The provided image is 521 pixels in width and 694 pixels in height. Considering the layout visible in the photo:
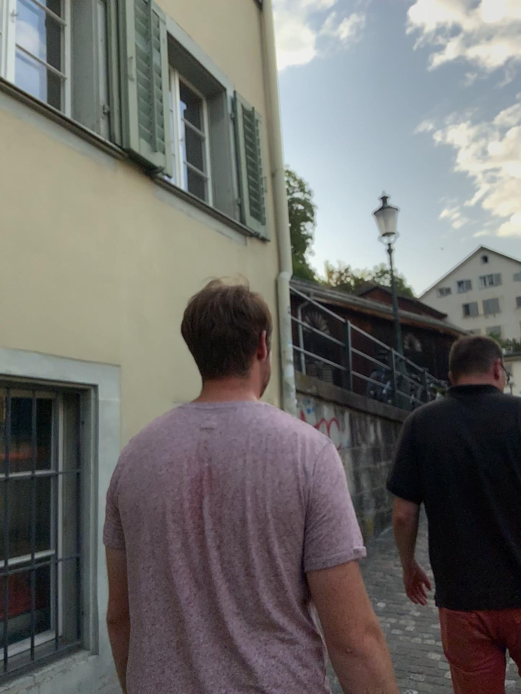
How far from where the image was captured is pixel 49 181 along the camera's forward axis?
296 cm

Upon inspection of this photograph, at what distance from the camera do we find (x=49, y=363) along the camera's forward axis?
2.79 metres

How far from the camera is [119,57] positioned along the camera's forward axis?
3.48 meters

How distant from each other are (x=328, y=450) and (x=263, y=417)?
139 millimetres

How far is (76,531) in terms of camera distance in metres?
3.09

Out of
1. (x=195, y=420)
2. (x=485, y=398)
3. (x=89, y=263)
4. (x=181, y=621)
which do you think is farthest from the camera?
(x=89, y=263)

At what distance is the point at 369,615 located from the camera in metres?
1.00

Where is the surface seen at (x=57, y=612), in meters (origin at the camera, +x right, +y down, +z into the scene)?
(-1.03, 1.34, 2.94)

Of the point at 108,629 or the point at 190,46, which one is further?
the point at 190,46

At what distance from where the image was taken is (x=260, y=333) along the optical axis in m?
1.24

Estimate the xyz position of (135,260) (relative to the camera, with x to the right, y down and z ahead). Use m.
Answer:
(-0.76, -0.51, 3.53)

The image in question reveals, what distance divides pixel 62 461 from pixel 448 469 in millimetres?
2088

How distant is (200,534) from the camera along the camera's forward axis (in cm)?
102

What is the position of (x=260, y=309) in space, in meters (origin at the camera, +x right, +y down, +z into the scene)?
(0.00, -0.08, 1.25)

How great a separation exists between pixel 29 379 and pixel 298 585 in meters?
2.22

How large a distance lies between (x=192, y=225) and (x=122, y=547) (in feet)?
10.9

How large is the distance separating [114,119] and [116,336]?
129 cm

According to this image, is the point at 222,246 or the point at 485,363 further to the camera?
the point at 222,246

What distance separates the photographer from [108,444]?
10.0 ft

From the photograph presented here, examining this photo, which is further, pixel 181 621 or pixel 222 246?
pixel 222 246

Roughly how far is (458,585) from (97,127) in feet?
9.95

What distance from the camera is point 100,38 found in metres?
3.48

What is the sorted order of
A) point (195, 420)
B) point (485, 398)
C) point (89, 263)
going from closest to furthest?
1. point (195, 420)
2. point (485, 398)
3. point (89, 263)
